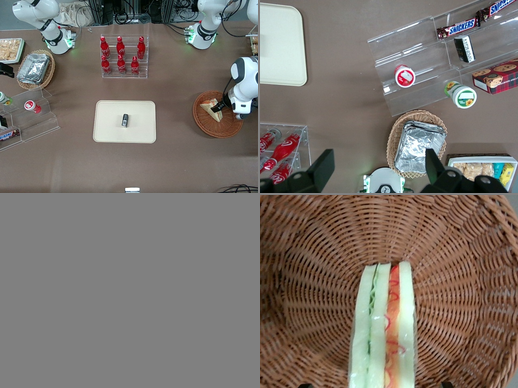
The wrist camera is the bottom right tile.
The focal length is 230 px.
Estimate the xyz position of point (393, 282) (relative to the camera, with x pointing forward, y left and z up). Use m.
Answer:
(0.208, -0.005, 0.008)

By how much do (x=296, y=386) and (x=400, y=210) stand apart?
0.214 meters

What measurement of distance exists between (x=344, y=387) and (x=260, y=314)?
4.76 inches

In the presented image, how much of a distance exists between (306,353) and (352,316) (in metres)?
0.070

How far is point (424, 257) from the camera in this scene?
0.238 m

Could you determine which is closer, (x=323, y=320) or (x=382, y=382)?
(x=382, y=382)

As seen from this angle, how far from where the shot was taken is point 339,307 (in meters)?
0.257

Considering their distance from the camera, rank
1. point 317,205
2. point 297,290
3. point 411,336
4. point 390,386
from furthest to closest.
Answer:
point 297,290 → point 317,205 → point 411,336 → point 390,386

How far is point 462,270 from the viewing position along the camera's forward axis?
23.9 cm

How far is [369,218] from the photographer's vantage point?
0.236 meters

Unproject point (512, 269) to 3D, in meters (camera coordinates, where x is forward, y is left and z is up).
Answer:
(0.203, -0.113, 0.021)

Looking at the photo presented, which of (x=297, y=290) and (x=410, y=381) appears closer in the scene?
(x=410, y=381)

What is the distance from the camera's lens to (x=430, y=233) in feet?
0.770

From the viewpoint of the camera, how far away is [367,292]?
20.8 cm

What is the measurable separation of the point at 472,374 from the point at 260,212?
25.4 cm

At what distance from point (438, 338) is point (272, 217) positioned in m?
0.202

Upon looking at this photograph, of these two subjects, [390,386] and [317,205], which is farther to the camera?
[317,205]

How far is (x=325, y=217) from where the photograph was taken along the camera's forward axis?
0.784ft

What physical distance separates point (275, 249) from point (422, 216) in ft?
0.492

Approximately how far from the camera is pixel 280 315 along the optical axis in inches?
10.38

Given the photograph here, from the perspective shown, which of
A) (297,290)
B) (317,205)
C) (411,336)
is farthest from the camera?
(297,290)

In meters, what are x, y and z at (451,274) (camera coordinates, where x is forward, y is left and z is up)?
(0.239, -0.066, 0.018)

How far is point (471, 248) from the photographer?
236 millimetres
